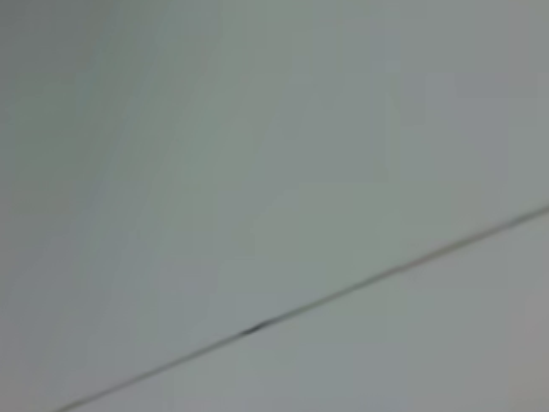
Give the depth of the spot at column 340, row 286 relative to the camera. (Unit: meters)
0.397 meters
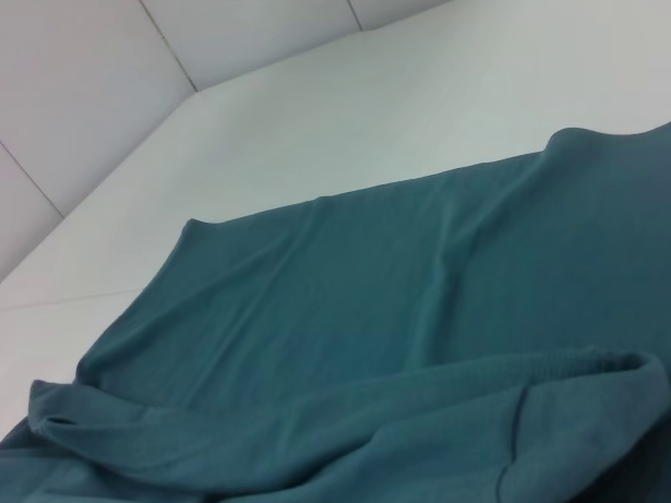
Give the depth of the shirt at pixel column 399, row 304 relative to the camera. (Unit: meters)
0.457 meters
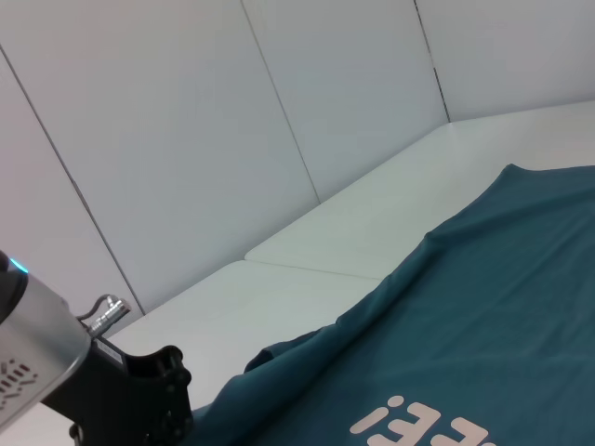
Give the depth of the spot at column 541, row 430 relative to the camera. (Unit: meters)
0.375 meters
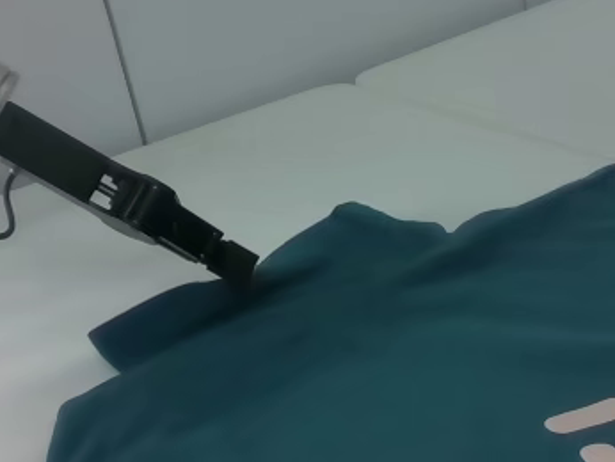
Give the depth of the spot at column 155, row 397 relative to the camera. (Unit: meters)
0.487 meters
